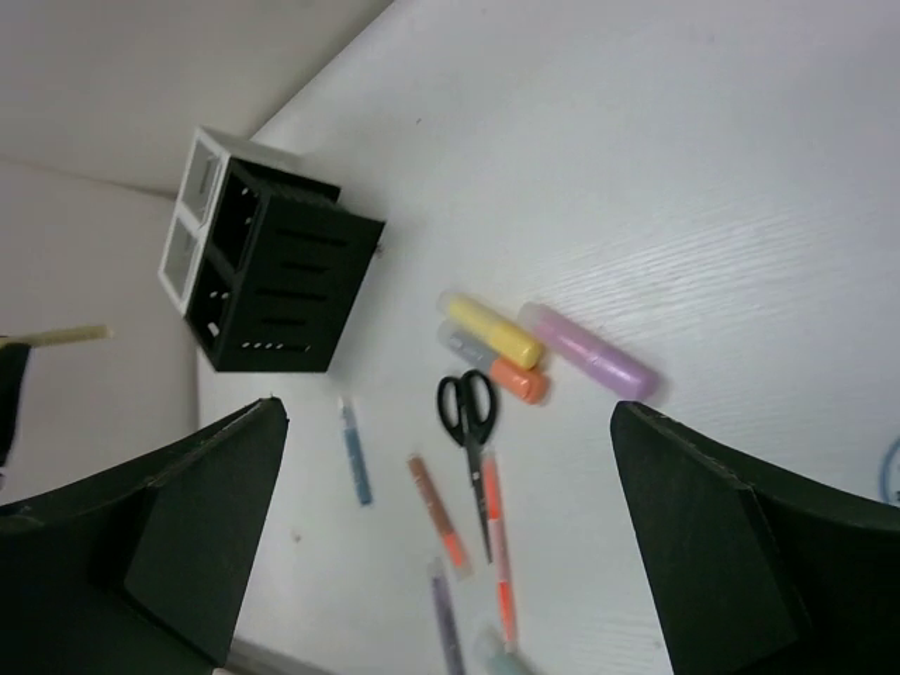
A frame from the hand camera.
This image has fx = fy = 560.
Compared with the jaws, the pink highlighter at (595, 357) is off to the right.
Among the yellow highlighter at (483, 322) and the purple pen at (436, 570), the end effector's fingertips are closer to the yellow highlighter.
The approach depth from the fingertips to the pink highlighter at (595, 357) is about 0.153 metres.
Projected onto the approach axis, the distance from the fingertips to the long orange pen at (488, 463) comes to 0.136 metres.
